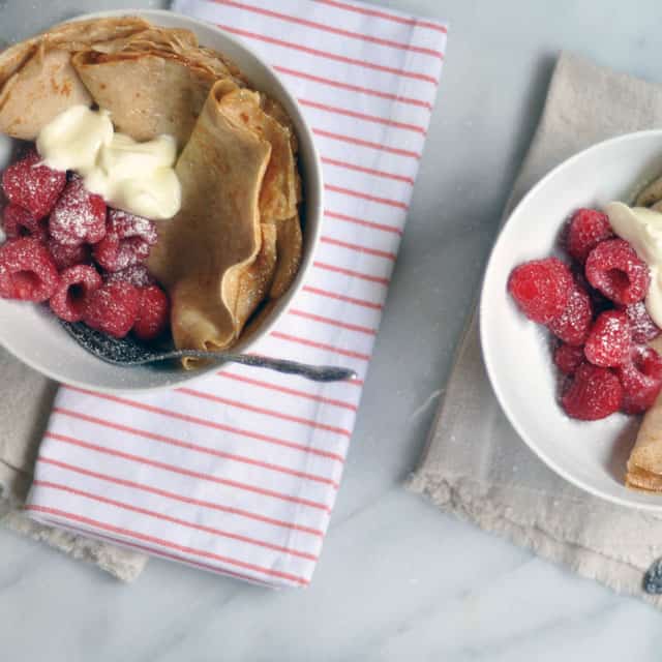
The metal spoon has a depth from the camera of 610 millimeters.
In the real world, the longest dimension of the folded crepe at pixel (x=229, y=221) is about 116 millimeters.
A ruler laid along the spoon handle would read about 73 millimeters.
The folded crepe at pixel (x=229, y=221) has a width of 57 millimeters.
The actual length of the metal spoon is close to 123 millimeters.
The width of the red raspberry at pixel (x=78, y=216) is 22 millimeters.
